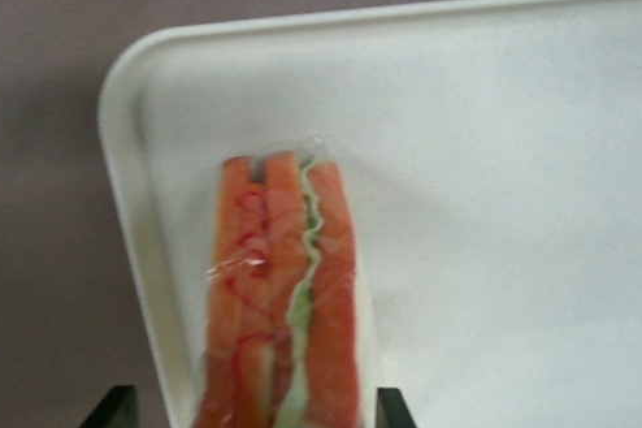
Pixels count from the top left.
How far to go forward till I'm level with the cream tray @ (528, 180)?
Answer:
~1.9in
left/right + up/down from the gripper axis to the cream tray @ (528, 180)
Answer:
right: 4.1in, up: 2.7in
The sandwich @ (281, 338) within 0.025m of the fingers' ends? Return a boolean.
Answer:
false
